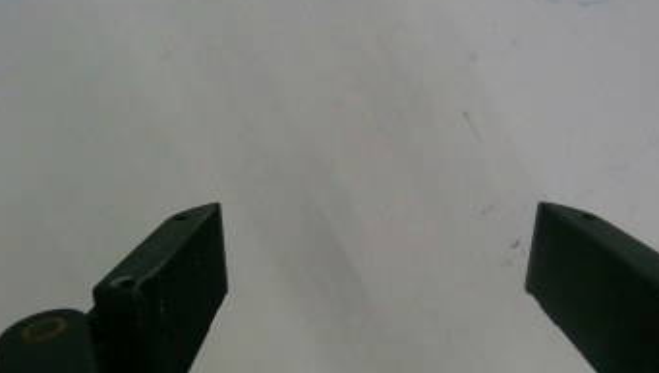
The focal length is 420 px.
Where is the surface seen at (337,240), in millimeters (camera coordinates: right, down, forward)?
(4, 24, 186)

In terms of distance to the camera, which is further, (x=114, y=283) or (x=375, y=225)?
(x=375, y=225)

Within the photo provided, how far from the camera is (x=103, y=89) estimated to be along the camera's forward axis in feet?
0.584

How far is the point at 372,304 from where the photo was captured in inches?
7.33

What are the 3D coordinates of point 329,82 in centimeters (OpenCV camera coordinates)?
(0.0, -4.6, 18.8)

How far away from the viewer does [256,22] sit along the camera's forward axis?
0.185m

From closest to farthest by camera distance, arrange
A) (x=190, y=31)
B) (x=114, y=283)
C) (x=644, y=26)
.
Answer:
1. (x=114, y=283)
2. (x=190, y=31)
3. (x=644, y=26)

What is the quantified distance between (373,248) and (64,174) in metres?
0.134

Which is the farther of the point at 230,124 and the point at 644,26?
the point at 644,26

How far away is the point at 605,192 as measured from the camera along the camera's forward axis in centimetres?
19.9

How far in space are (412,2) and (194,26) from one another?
9.7 centimetres

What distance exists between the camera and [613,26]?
0.202 m

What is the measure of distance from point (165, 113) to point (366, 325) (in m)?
0.127

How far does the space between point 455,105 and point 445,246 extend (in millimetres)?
65

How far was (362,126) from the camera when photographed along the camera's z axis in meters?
0.188

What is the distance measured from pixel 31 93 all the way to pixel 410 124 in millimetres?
160

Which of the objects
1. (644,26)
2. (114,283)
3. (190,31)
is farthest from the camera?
(644,26)

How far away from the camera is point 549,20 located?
19.9 centimetres

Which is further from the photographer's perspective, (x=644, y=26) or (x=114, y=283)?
(x=644, y=26)

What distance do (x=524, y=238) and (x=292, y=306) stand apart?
11.2cm

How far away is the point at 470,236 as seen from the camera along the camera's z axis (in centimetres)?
19.2

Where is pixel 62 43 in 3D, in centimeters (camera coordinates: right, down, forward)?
(-11.0, -5.9, 17.7)

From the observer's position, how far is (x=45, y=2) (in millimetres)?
177
